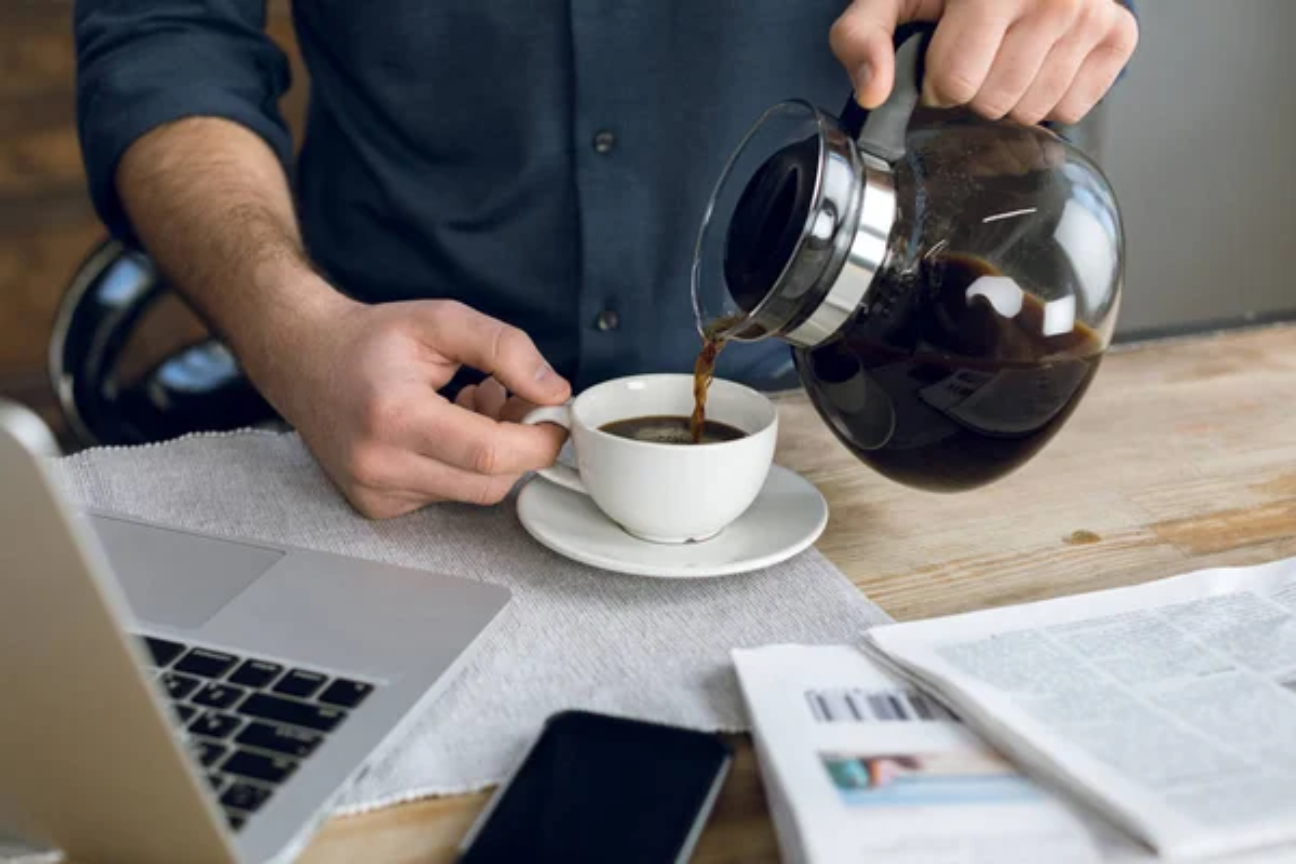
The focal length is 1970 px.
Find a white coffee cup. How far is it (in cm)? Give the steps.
Pixel: (666, 467)
Endpoints: (523, 422), (770, 465)
Apparent size = sqrt((770 - 523)^2 + (465 - 422)^2) = 251 px
Actual size ≈ 11.5 cm
Distance from the camera = focal length * actual size / apparent size = 1970 * 11.5 / 251 = 90.3 cm
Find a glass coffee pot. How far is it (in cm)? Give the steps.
Pixel: (916, 277)
Endpoints: (735, 156), (1089, 381)
Apparent size = sqrt((1089 - 735)^2 + (381 - 156)^2) = 419 px
Actual size ≈ 18.4 cm
Distance from the camera = focal length * actual size / apparent size = 1970 * 18.4 / 419 = 86.5 cm
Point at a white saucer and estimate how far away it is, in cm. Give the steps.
Pixel: (690, 560)
Endpoints: (530, 532), (821, 530)
Apparent size = sqrt((821 - 530)^2 + (532 - 530)^2) = 291 px
Actual size ≈ 13.7 cm
Distance from the camera = focal length * actual size / apparent size = 1970 * 13.7 / 291 = 92.7 cm
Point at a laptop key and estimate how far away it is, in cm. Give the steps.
Pixel: (292, 711)
Endpoints: (240, 705), (342, 720)
Apparent size = sqrt((342 - 240)^2 + (720 - 705)^2) = 103 px
Actual size ≈ 4.0 cm
Distance from the camera = focal length * actual size / apparent size = 1970 * 4.0 / 103 = 76.5 cm
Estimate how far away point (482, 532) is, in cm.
96.0
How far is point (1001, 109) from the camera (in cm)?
94.1
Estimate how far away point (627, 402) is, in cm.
98.2
